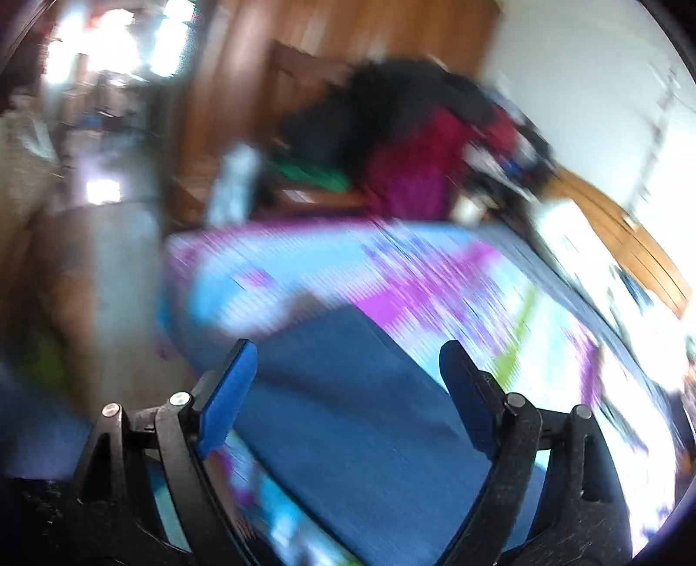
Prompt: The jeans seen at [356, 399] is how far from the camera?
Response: I'd say 0.212 meters.

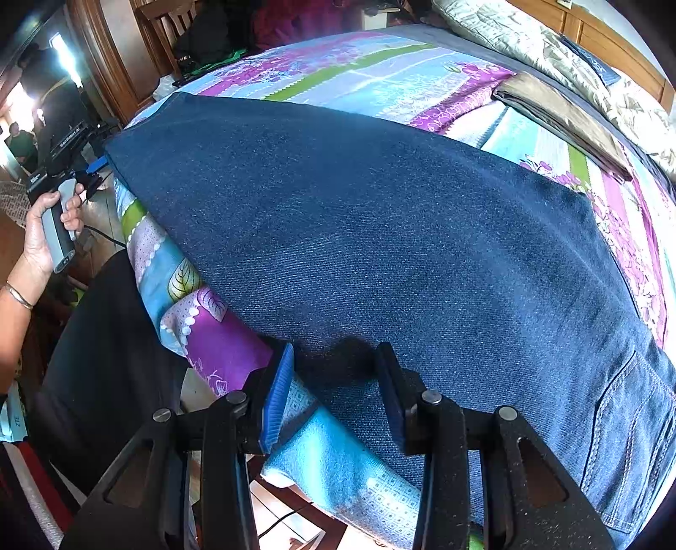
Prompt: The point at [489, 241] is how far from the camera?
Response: I'd say 0.138 meters.

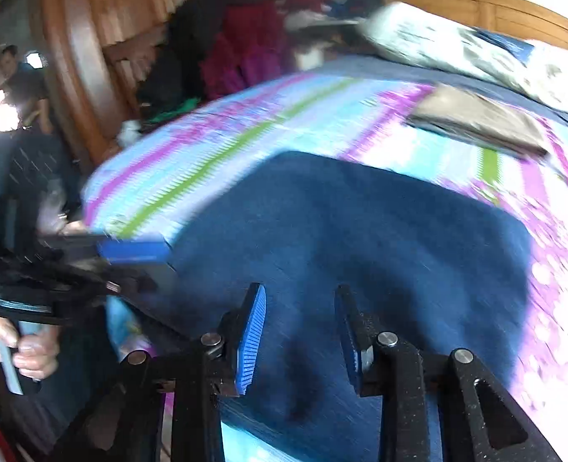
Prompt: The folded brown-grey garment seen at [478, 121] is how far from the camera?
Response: I'd say 0.337 meters.

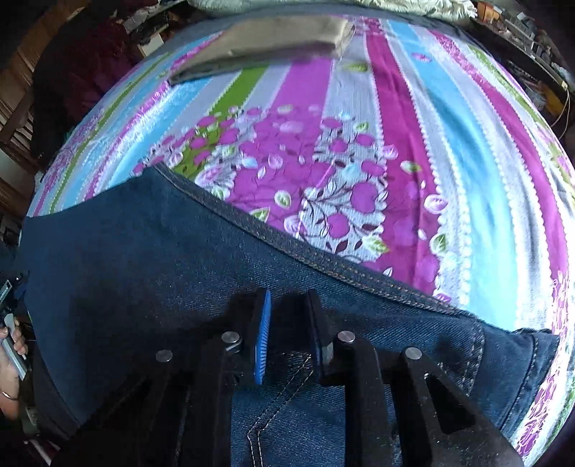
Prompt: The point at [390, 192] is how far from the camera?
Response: I'd say 0.148 meters.

